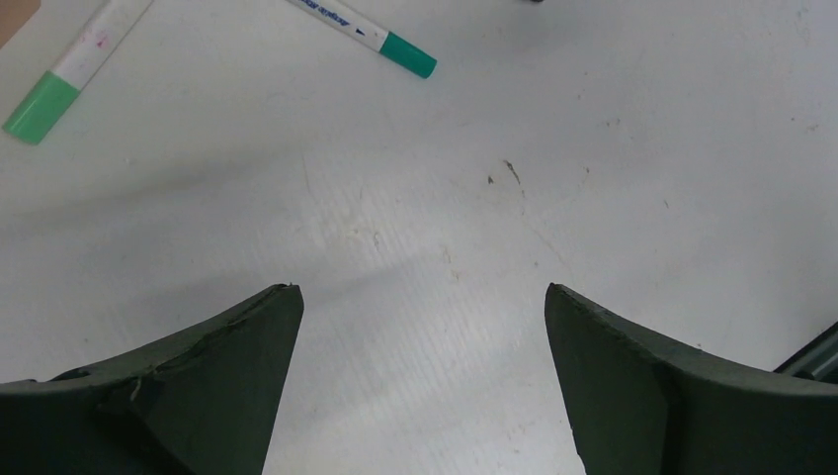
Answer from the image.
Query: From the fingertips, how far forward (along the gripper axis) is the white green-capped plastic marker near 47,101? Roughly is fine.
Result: 8cm.
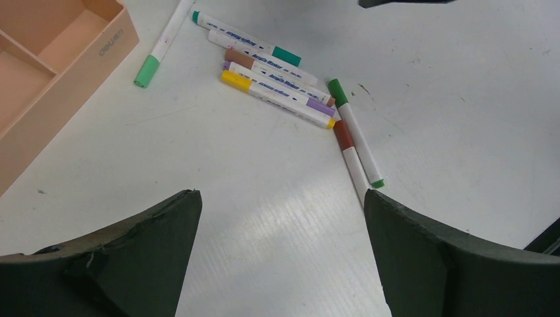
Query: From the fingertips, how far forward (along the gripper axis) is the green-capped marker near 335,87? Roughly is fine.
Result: 17cm.
